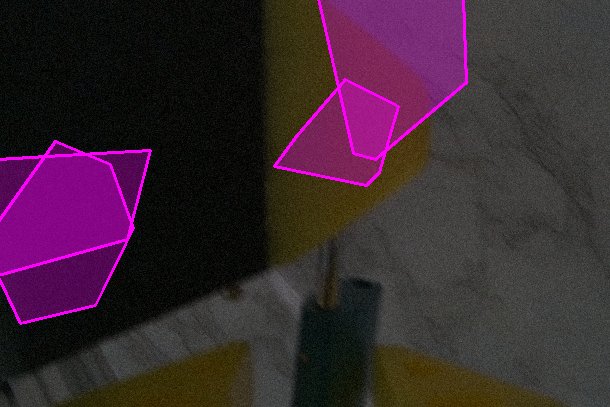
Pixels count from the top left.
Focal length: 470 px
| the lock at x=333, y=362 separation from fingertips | 0.7cm |
